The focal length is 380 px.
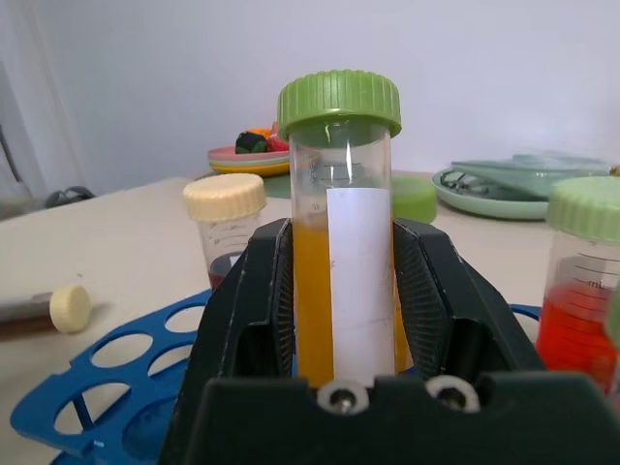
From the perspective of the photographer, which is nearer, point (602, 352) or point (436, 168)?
point (602, 352)

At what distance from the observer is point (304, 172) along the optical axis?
3.90 inches

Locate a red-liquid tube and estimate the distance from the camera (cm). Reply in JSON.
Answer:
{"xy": [581, 292], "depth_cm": 13.6}

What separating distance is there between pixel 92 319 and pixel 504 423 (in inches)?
11.92

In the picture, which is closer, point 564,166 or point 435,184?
point 564,166

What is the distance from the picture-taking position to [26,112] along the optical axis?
43.91 inches

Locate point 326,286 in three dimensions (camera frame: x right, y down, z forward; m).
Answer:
(0.005, 0.014, 0.095)

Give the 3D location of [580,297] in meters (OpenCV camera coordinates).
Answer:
(0.099, 0.024, 0.137)

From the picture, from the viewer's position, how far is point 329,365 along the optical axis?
98mm

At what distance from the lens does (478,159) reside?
0.579 m

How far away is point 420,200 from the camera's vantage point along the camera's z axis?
11.8 centimetres

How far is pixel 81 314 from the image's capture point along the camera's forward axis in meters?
0.269

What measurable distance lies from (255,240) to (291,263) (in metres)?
0.012

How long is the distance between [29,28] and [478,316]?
1417 millimetres

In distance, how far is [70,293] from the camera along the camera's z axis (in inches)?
10.23

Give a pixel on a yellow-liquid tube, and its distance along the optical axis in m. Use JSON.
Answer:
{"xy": [341, 282], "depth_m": 0.094}

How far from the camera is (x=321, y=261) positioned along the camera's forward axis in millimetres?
96

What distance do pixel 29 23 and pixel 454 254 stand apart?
1.405 metres

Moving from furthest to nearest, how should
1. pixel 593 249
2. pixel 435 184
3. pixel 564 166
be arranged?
pixel 435 184 > pixel 564 166 > pixel 593 249

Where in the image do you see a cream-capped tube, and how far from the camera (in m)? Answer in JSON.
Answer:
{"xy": [45, 307], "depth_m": 0.253}
